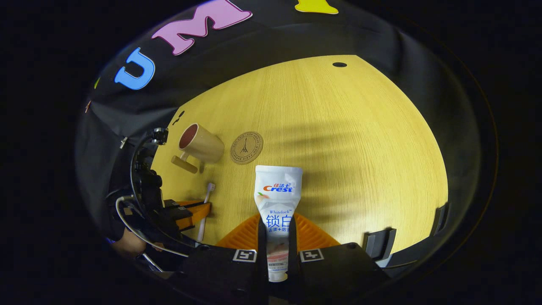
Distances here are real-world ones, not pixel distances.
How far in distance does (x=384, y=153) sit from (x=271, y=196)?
0.228 m

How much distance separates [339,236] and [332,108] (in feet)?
0.991

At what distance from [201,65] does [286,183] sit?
2.247 feet

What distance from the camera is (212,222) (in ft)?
0.879

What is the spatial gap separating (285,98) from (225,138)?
0.705ft

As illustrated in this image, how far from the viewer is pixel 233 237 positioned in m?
0.090

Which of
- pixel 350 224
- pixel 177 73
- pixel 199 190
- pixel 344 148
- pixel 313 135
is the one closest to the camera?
pixel 350 224

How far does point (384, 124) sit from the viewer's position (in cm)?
21.1

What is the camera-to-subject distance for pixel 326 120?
273 mm

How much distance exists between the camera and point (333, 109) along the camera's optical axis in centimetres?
27.7

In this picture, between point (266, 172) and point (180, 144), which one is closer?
point (266, 172)

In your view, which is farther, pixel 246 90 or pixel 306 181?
pixel 246 90

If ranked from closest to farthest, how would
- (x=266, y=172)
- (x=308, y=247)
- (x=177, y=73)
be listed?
(x=308, y=247), (x=266, y=172), (x=177, y=73)

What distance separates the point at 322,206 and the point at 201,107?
647 millimetres

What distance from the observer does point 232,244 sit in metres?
0.080

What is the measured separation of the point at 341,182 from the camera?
208mm

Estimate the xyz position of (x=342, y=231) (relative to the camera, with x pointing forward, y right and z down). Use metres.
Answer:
(0.169, 0.117, 0.141)

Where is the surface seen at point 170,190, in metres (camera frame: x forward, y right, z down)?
(0.392, -0.384, 0.148)

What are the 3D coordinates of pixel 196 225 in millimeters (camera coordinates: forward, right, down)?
(281, -206, 213)

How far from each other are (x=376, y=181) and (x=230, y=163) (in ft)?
1.041

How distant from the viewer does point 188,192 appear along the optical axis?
1.125 ft

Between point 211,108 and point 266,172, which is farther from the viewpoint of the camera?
point 211,108

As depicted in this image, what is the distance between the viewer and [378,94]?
0.242 m
